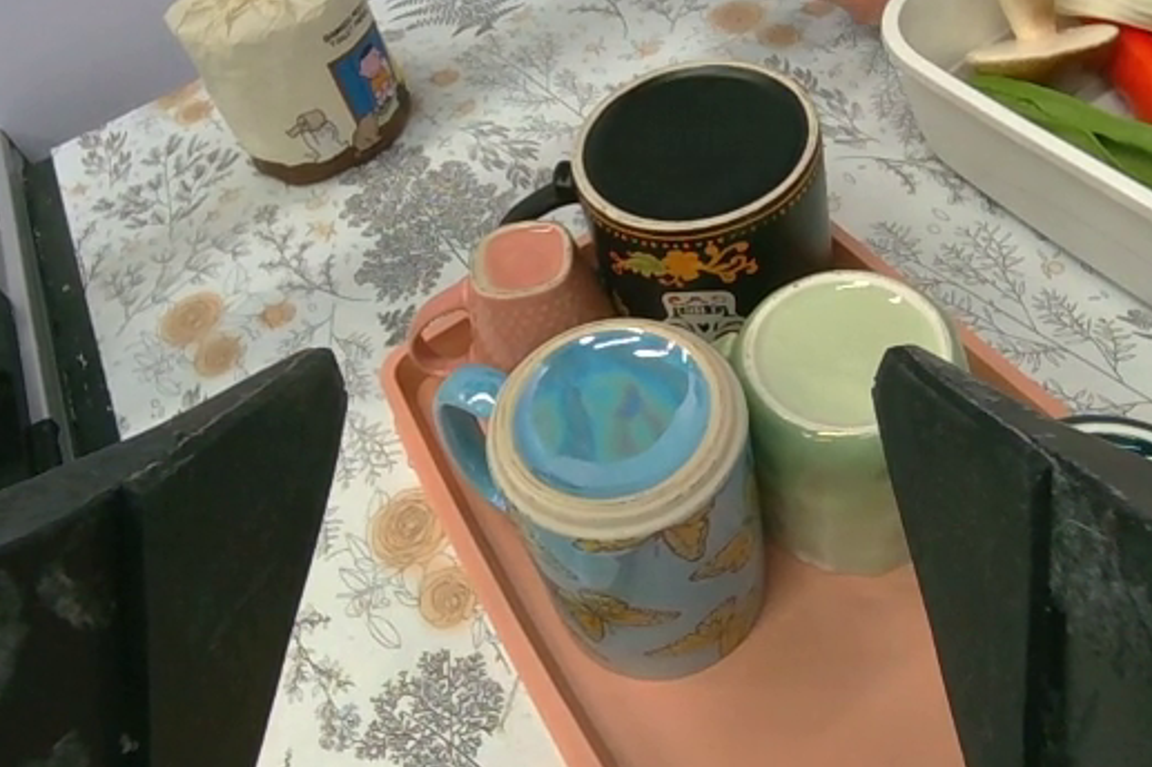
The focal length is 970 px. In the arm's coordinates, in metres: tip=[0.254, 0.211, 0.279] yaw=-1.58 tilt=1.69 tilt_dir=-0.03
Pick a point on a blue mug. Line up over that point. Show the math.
Blue mug: at (625, 473)
Where the gripper would land: below the image
Offset right in the image ≈ -0.018 m
Offset up in the image ≈ 0.067 m
Image right, in the arm's axes = (cos(yaw), sin(yaw)) = (cos(-1.58), sin(-1.58)) = (-0.009, -1.000)
Image up, in the arm's axes = (-sin(yaw), cos(yaw)) = (1.000, -0.009)
Move = offset right · image right + offset up · image up = -0.018 · (-0.009, -1.000) + 0.067 · (1.000, -0.009) = (0.067, 0.017) m
Target = tip + move = (0.254, 0.211) + (0.067, 0.017) = (0.321, 0.228) m
Distance to move = √(0.067² + 0.017²) = 0.069 m
Lined up already (within 0.02 m)? 0.069 ≥ 0.02, so no
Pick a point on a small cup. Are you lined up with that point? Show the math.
Small cup: at (526, 286)
Where the gripper would land: below the image
Offset right in the image ≈ -0.060 m
Offset up in the image ≈ 0.173 m
Image right, in the arm's axes = (cos(yaw), sin(yaw)) = (cos(-1.58), sin(-1.58)) = (-0.009, -1.000)
Image up, in the arm's axes = (-sin(yaw), cos(yaw)) = (1.000, -0.009)
Move = offset right · image right + offset up · image up = -0.060 · (-0.009, -1.000) + 0.173 · (1.000, -0.009) = (0.174, 0.058) m
Target = tip + move = (0.254, 0.211) + (0.174, 0.058) = (0.428, 0.269) m
Distance to move = √(0.174² + 0.058²) = 0.183 m
Lined up (within 0.02 m)? 0.183 ≥ 0.02, so no
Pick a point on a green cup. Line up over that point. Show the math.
Green cup: at (832, 373)
Where the gripper would land: below the image
Offset right in the image ≈ 0.051 m
Offset up in the image ≈ 0.116 m
Image right, in the arm's axes = (cos(yaw), sin(yaw)) = (cos(-1.58), sin(-1.58)) = (-0.009, -1.000)
Image up, in the arm's axes = (-sin(yaw), cos(yaw)) = (1.000, -0.009)
Move = offset right · image right + offset up · image up = 0.051 · (-0.009, -1.000) + 0.116 · (1.000, -0.009) = (0.116, -0.052) m
Target = tip + move = (0.254, 0.211) + (0.116, -0.052) = (0.370, 0.159) m
Distance to move = √(0.116² + (-0.052)²) = 0.127 m
Lined up already (within 0.02 m)? 0.127 ≥ 0.02, so no
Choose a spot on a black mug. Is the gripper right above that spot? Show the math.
Black mug: at (700, 172)
Where the gripper would land: below the image
Offset right in the image ≈ 0.014 m
Offset up in the image ≈ 0.201 m
Image right, in the arm's axes = (cos(yaw), sin(yaw)) = (cos(-1.58), sin(-1.58)) = (-0.009, -1.000)
Image up, in the arm's axes = (-sin(yaw), cos(yaw)) = (1.000, -0.009)
Move = offset right · image right + offset up · image up = 0.014 · (-0.009, -1.000) + 0.201 · (1.000, -0.009) = (0.201, -0.016) m
Target = tip + move = (0.254, 0.211) + (0.201, -0.016) = (0.455, 0.195) m
Distance to move = √(0.201² + (-0.016)²) = 0.202 m
Lined up (within 0.02 m)? 0.202 ≥ 0.02, so no
